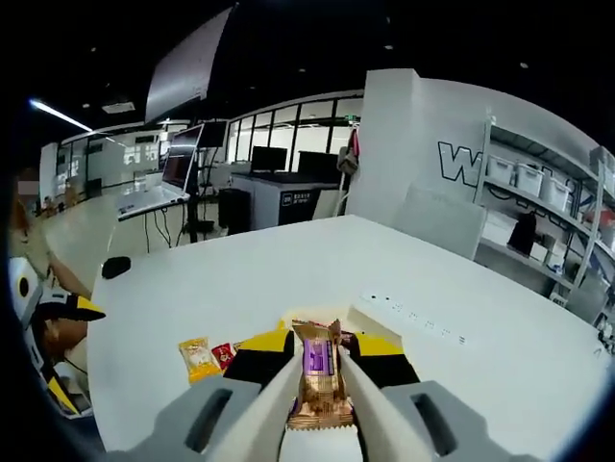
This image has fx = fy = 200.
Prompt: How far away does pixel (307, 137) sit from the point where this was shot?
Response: Roughly 376.2 centimetres.

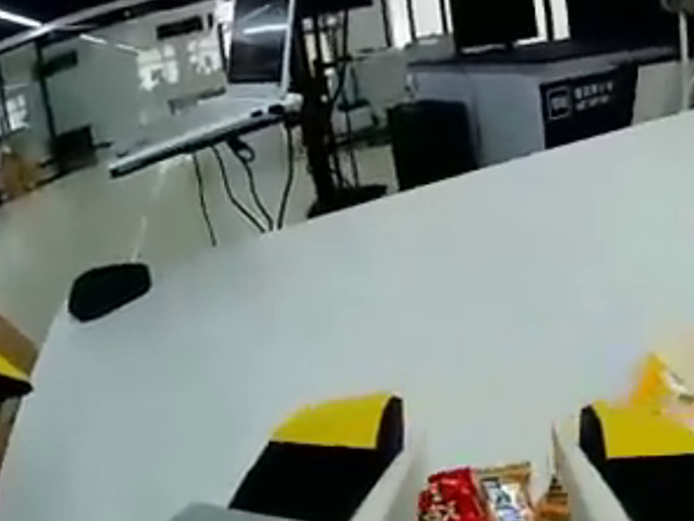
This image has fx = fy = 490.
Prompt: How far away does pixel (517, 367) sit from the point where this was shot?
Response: Roughly 27.1 centimetres.

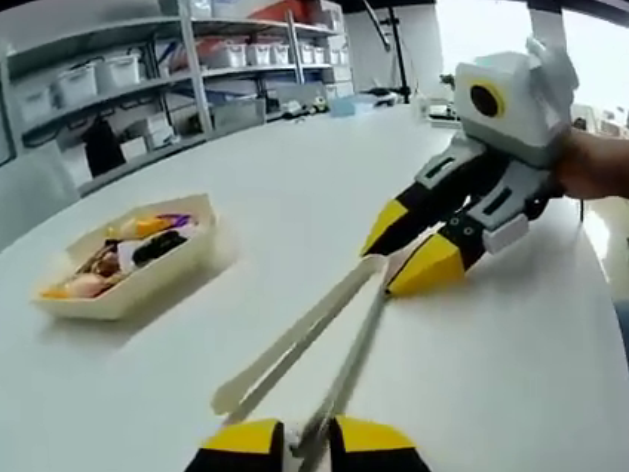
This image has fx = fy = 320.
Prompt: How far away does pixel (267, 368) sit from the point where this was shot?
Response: Roughly 14.7 centimetres.

